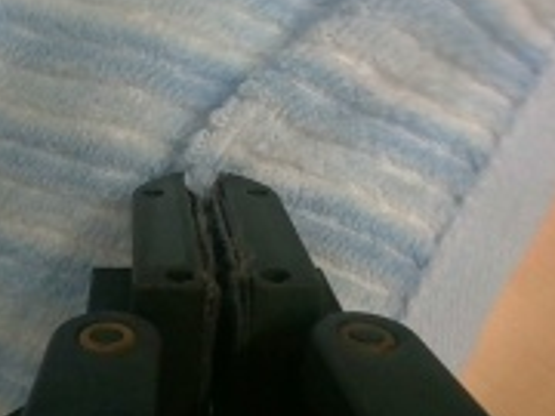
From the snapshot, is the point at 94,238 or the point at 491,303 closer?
the point at 94,238

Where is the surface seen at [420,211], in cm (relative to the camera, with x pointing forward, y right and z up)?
(11.6, 2.2, -0.1)

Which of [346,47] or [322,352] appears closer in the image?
[322,352]

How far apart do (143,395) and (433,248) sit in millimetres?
65

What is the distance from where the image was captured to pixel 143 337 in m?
0.072

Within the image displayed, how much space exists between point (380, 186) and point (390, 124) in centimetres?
1.5

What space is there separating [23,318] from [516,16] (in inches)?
4.26

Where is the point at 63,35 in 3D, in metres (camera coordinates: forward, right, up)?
(0.121, -0.040, 0.033)

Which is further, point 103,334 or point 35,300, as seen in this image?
point 35,300

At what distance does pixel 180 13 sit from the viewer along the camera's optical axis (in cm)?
12.6

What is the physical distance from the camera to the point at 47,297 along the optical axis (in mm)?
112

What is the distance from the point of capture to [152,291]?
7.9cm

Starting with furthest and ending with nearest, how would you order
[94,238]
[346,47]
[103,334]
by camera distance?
[346,47]
[94,238]
[103,334]

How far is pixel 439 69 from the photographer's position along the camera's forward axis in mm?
136

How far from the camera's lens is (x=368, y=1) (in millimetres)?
133

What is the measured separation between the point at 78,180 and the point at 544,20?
0.308 feet

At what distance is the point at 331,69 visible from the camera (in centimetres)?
12.3

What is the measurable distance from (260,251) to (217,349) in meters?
0.014

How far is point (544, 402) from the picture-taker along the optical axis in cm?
13.6

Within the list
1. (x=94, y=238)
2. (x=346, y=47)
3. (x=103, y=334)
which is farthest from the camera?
(x=346, y=47)

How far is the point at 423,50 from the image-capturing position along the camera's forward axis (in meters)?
0.135

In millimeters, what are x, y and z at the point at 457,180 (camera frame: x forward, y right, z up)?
(137, 33, 5)

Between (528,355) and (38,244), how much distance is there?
9.3 cm
